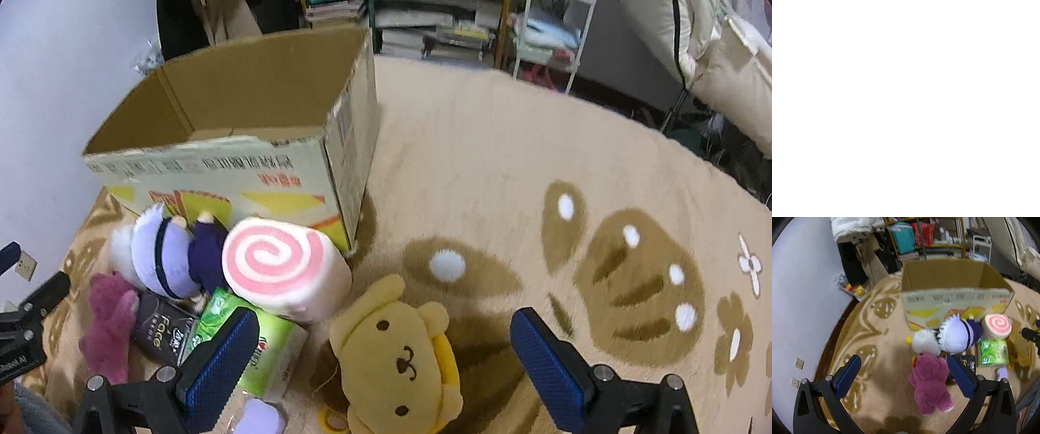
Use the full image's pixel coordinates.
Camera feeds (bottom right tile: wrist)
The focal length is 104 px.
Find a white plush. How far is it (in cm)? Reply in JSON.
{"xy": [925, 342], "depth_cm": 18.1}
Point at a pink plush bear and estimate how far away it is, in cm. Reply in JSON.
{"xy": [931, 384], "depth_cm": 13.7}
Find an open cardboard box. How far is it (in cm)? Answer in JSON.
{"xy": [956, 300], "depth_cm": 15.8}
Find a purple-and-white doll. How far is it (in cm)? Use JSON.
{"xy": [957, 333], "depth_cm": 16.4}
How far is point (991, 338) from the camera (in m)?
0.158
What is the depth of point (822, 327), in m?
0.778
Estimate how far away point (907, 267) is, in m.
0.243
